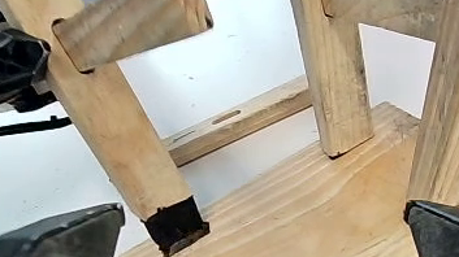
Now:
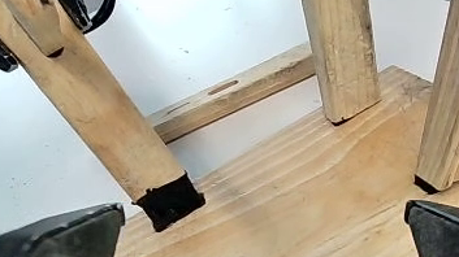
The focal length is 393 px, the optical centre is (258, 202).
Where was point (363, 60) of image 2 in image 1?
[357, 100]
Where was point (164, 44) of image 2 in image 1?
[169, 71]
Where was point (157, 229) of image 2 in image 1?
[165, 252]
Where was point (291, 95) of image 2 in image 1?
[291, 125]
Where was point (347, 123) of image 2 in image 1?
[343, 158]
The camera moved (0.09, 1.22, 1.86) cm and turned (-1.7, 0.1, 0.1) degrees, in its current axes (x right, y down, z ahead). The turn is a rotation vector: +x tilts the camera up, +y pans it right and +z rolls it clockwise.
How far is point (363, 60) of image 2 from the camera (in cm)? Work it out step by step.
Match in image 1: (357, 100)
Lens distortion: small
With the camera's turn undone = (357, 100) rotated by (1.7, -0.1, -0.1) degrees = (357, 87)
Parallax in y = 87 − 60 = 27 px
Pixels from centre = 87 − 202 = -115 px
Depth = (focal length × move down − pixels from centre × move ahead) ÷ parallax = (393 × 1.22 − (-115) × 1.86) ÷ 27 = (479.46 − (-213.9)) ÷ 27 = 693.36 ÷ 27 = 25.7 cm
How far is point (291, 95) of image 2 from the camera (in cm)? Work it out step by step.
Match in image 1: (291, 125)
Lens distortion: small
With the camera's turn undone = (291, 125) rotated by (1.7, -0.1, -0.1) degrees = (290, 113)
Parallax in y = 113 − 95 = 18 px
Pixels from centre = 113 − 202 = -89 px
Depth = (focal length × move down − pixels from centre × move ahead) ÷ parallax = (393 × 1.22 − (-89) × 1.86) ÷ 18 = (479.46 − (-165.54)) ÷ 18 = 645 ÷ 18 = 35.8 cm
